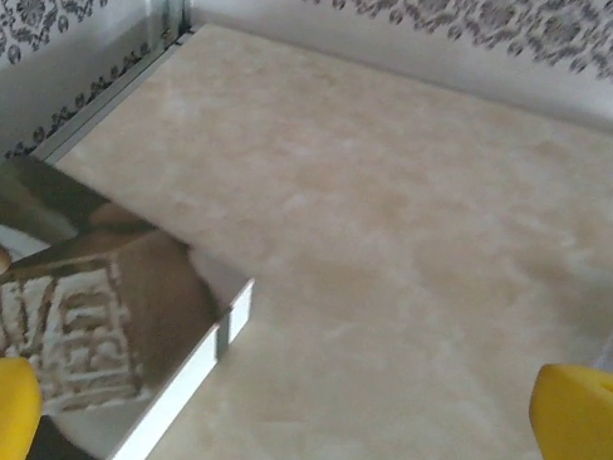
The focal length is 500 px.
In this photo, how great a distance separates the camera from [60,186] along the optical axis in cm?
28.0

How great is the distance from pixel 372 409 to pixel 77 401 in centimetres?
14.5

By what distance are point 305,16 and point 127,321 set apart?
0.40m

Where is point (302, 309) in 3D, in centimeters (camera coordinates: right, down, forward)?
(-0.3, 4.7, 29.8)

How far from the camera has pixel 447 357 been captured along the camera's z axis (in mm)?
291

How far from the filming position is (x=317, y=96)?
1.487 ft

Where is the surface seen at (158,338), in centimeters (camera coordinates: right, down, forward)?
(-6.8, 5.0, 22.7)

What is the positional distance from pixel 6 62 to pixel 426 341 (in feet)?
1.18

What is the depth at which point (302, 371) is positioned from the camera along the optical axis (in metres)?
0.27

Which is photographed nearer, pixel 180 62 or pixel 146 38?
pixel 180 62

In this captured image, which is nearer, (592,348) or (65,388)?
(65,388)

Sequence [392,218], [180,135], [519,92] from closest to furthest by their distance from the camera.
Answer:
1. [392,218]
2. [180,135]
3. [519,92]

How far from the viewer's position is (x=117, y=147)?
368 mm

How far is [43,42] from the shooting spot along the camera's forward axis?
38.7 centimetres

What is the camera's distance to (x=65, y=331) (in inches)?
8.76

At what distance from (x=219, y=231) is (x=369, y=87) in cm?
23.5

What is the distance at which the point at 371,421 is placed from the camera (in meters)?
0.26

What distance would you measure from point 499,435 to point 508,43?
0.37 metres

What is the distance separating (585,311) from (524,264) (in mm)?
46

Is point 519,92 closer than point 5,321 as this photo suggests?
No

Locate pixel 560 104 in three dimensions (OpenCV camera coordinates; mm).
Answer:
(256, -126, 502)

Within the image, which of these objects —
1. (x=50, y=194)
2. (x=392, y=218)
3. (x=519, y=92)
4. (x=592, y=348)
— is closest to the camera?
(x=50, y=194)

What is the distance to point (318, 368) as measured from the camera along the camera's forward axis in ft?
0.90
